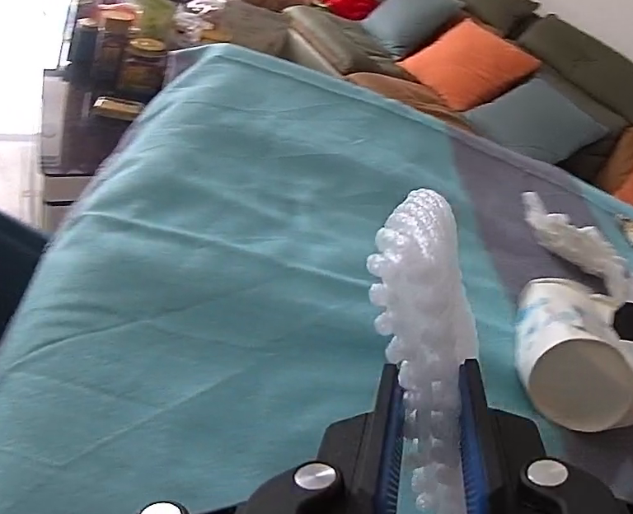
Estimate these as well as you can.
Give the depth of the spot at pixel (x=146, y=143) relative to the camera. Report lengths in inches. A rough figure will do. It's about 11 inches away.
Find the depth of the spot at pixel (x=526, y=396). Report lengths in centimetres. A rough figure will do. The spot at pixel (x=526, y=396) sits about 21 centimetres away.
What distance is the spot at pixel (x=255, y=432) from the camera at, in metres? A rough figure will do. The depth is 0.15 metres.
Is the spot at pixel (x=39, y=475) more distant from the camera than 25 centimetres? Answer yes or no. no
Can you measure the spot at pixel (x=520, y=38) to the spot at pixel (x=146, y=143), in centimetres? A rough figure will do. It comes to 204 centimetres.
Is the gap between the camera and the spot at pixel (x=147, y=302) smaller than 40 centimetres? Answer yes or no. yes
